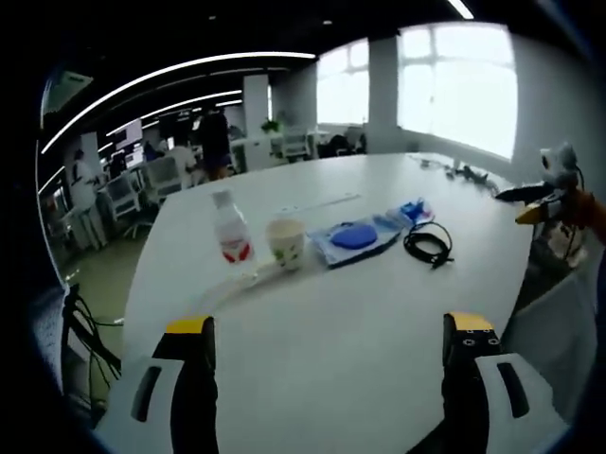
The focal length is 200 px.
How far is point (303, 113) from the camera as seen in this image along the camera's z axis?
4.471m

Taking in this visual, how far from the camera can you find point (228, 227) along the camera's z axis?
0.268 metres

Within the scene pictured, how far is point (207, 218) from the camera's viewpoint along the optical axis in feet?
1.869

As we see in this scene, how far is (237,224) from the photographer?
0.275 meters

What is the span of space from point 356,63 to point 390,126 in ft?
7.844

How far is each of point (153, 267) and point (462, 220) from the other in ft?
2.910

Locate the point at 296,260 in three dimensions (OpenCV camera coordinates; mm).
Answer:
(-47, 49, 359)

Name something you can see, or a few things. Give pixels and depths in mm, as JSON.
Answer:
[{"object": "bottle", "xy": [231, 234], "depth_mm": 272}]

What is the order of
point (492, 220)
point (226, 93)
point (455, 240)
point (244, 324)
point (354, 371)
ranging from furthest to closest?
point (226, 93) > point (492, 220) > point (455, 240) > point (244, 324) > point (354, 371)

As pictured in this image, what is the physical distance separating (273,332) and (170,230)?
0.510 meters

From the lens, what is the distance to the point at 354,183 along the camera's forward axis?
79.3cm

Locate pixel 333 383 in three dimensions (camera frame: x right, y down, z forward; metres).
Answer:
(0.013, 0.183, 0.195)

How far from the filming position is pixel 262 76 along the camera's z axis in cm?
418.7

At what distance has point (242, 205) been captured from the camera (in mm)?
633

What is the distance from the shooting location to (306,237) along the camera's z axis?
0.464m

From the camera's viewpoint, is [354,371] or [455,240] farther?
[455,240]

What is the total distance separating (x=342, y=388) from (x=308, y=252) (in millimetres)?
278

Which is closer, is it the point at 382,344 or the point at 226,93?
the point at 382,344
